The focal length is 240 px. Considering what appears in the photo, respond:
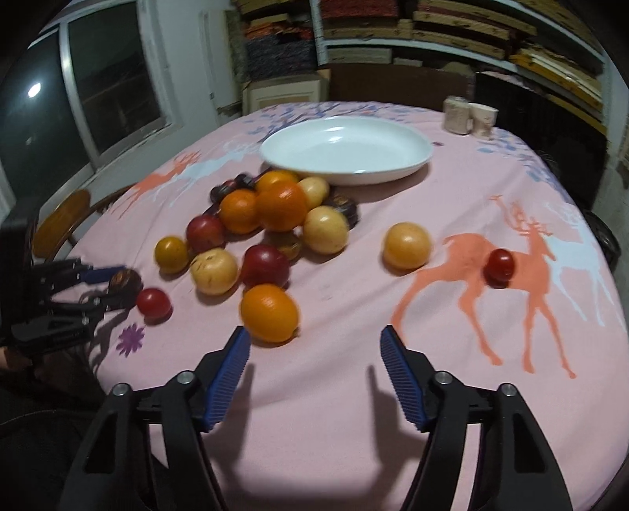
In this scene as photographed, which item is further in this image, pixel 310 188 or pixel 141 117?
pixel 141 117

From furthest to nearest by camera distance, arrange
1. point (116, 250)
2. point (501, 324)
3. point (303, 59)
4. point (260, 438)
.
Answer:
point (303, 59)
point (116, 250)
point (501, 324)
point (260, 438)

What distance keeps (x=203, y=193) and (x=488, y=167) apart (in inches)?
18.15

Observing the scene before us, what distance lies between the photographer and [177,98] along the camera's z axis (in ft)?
3.348

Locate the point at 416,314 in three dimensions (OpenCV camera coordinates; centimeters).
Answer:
(7.1, 3.3, 15.9)

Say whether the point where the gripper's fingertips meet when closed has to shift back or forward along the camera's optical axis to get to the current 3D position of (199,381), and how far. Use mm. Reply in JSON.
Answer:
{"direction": "back", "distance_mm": 57}

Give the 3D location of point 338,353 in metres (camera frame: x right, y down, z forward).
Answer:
(0.014, 0.054, 0.147)

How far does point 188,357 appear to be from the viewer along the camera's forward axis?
5.92 inches

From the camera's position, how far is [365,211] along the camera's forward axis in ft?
0.819

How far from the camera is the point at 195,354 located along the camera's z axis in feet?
0.501

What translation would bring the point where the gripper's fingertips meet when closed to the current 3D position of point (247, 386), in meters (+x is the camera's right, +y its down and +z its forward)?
(-0.044, 0.038, 0.006)

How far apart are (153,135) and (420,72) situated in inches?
61.80

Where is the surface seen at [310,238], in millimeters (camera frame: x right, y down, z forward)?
(-5, -24, 196)

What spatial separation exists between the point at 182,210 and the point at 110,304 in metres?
0.172

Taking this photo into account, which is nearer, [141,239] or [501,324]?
[501,324]

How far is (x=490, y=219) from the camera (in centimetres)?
21.1

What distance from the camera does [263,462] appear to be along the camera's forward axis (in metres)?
0.100

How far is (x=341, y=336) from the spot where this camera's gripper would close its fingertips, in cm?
3.1

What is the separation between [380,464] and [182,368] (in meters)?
0.143

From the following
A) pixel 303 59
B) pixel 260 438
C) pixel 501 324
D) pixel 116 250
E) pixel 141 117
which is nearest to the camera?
pixel 260 438

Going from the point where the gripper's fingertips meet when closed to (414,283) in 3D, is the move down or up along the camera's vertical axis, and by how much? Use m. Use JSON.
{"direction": "up", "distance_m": 0.024}

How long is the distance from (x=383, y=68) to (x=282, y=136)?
1194 millimetres

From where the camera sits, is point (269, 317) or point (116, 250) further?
point (116, 250)

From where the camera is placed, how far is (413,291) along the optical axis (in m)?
0.170

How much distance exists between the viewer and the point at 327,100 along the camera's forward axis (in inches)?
48.53

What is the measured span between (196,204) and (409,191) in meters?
0.281

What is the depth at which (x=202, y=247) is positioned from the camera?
0.700 feet
